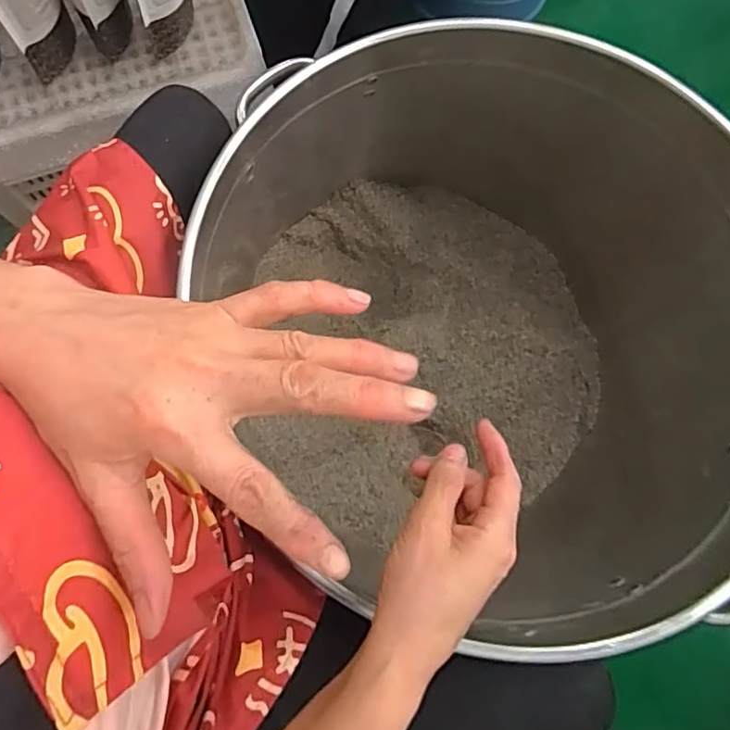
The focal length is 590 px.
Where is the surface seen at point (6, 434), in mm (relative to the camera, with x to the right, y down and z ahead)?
(-140, 25, 217)

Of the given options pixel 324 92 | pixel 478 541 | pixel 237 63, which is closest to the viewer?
pixel 478 541

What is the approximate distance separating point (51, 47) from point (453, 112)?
45.1 centimetres

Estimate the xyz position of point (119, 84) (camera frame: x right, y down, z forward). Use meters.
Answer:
(-0.284, -0.321, 0.599)

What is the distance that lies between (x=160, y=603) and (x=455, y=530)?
0.189 m

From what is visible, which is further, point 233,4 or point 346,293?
point 233,4

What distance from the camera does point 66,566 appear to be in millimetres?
207

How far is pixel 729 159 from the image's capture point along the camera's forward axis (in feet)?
1.786

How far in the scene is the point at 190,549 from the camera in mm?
349

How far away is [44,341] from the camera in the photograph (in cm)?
21.6

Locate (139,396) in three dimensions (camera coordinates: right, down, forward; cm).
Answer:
(-8.2, 1.0, 20.5)

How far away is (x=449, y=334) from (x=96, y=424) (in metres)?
0.654

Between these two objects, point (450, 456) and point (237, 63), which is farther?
point (237, 63)

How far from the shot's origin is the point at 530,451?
84.8 cm

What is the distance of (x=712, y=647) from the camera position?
98.2 centimetres

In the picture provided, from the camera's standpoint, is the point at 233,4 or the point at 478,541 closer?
the point at 478,541

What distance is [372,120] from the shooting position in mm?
666

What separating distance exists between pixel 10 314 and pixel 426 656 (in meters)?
0.261

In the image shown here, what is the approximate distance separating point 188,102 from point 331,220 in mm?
342

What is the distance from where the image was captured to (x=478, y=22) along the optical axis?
50.9 cm

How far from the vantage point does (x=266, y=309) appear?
238 millimetres

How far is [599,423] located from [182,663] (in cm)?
64.0

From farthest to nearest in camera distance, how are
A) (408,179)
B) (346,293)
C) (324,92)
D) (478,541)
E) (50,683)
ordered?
(408,179) → (324,92) → (478,541) → (346,293) → (50,683)
